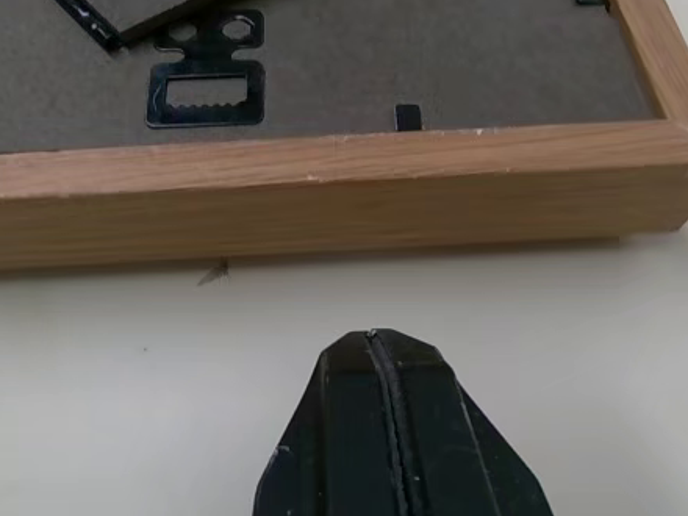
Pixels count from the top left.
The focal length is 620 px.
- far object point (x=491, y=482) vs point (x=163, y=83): Point (x=163, y=83).
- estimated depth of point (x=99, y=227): 118 millimetres.
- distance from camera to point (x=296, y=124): 125 millimetres.
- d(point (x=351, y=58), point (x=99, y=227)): 62 millimetres.
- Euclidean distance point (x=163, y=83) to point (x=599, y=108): 92 millimetres.
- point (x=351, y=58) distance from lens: 131 millimetres.
